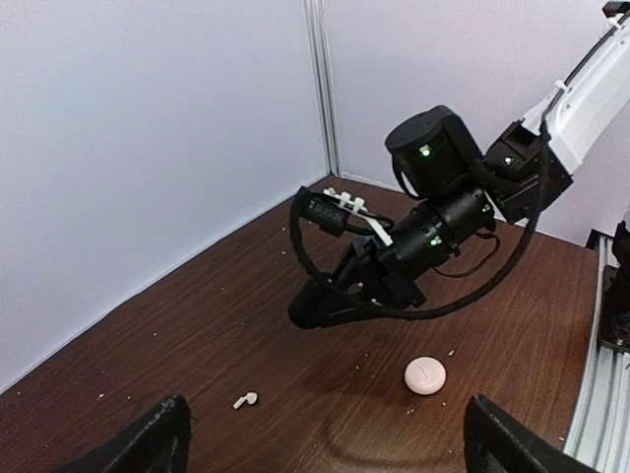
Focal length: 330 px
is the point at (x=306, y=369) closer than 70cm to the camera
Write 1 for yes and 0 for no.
1

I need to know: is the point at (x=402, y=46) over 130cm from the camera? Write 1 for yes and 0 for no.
0

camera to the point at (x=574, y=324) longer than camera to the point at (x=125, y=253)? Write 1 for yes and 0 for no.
0

